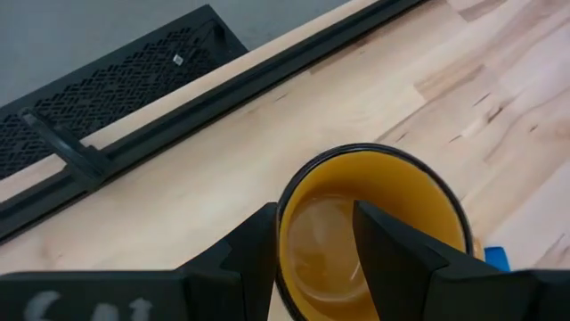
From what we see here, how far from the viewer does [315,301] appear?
22.4 cm

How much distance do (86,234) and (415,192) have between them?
24.8 cm

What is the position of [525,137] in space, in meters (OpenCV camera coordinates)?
(0.255, -0.028, 0.306)

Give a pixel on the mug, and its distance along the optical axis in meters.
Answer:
(391, 186), 0.194 meters

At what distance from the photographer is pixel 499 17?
1.170ft

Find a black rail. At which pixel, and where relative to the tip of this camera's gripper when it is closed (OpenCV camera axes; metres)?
[223,89], offset (-0.070, -0.087, 0.157)

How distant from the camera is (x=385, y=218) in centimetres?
8.8

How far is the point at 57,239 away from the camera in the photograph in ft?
0.735

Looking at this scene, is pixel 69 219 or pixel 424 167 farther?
pixel 69 219

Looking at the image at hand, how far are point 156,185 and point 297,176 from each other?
14.4 cm

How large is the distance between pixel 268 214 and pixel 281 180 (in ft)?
0.549

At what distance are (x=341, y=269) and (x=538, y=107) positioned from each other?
29.3 centimetres

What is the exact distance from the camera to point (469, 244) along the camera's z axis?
16.4cm

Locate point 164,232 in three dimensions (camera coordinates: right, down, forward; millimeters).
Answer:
(-101, 56, 235)

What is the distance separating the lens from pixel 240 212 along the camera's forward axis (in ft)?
0.811

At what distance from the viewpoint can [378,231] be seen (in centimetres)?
8.1

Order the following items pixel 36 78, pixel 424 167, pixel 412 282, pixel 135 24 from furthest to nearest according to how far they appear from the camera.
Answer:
pixel 135 24 > pixel 36 78 > pixel 424 167 > pixel 412 282

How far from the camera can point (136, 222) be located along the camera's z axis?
23.5 centimetres

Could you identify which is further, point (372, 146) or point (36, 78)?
point (36, 78)
